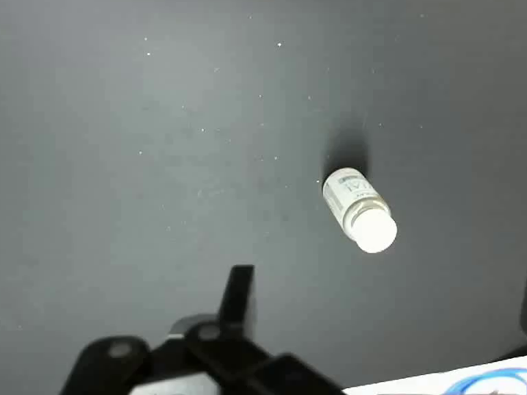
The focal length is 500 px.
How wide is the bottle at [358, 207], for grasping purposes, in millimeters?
About 48 mm

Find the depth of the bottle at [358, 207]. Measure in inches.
About 18.9 in

